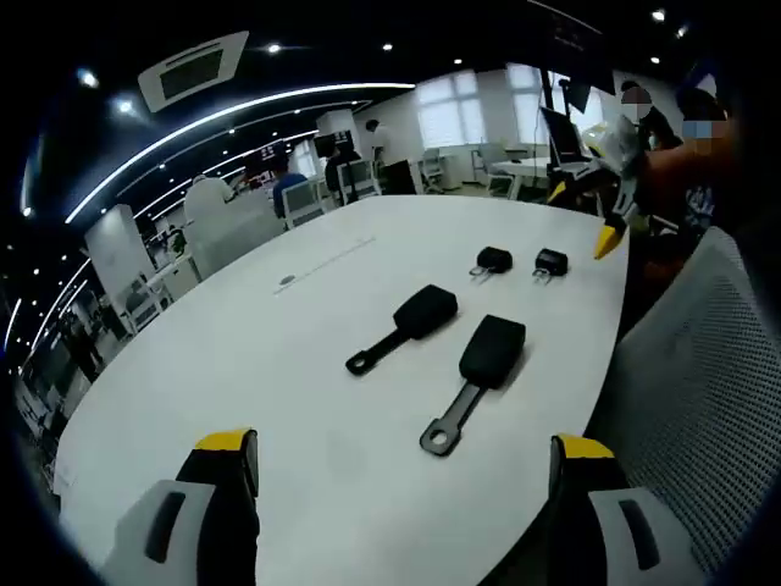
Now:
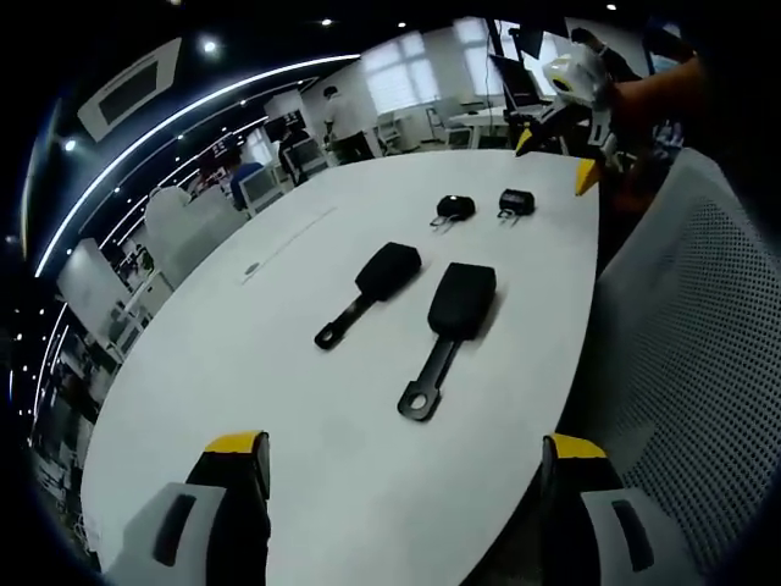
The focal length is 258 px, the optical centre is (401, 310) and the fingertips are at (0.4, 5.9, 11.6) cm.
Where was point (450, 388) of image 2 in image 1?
[471, 430]
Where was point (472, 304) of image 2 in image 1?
[500, 356]
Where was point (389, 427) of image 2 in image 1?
[407, 458]
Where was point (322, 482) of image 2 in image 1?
[329, 497]
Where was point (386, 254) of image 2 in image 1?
[425, 295]
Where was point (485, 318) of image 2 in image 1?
[511, 370]
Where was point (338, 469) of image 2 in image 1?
[349, 488]
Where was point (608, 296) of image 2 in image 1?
[624, 361]
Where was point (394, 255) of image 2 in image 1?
[434, 299]
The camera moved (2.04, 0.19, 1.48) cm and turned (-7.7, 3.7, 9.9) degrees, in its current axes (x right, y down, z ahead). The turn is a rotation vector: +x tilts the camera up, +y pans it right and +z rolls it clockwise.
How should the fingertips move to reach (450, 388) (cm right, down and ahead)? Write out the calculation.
Match in image 1: (471, 430)
Lens distortion: too large to triangulate
Estimated depth ≈ 19.4 cm
Right of the camera ≈ 3.8 cm
Down from the camera ≈ 6.2 cm
Offset = (right, down, depth) - fingertips = (3.8, 6.2, 19.4) - (0.4, 5.9, 11.6) = (3.4, 0.3, 7.8) cm
Between the fingers? no
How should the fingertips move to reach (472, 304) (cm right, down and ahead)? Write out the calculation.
Match in image 1: (500, 356)
Lens distortion: too large to triangulate
Estimated depth ≈ 21.4 cm
Right of the camera = (x - centre x) · depth / focal length = (472 - 401) · 21.4 / 258 = 5.9 cm
Down from the camera = (y - centre y) · depth / focal length = (304 - 310) · 21.4 / 258 = -0.5 cm
Offset = (right, down, depth) - fingertips = (5.9, -0.5, 21.4) - (0.4, 5.9, 11.6) = (5.5, -6.4, 9.8) cm
Between the fingers? no
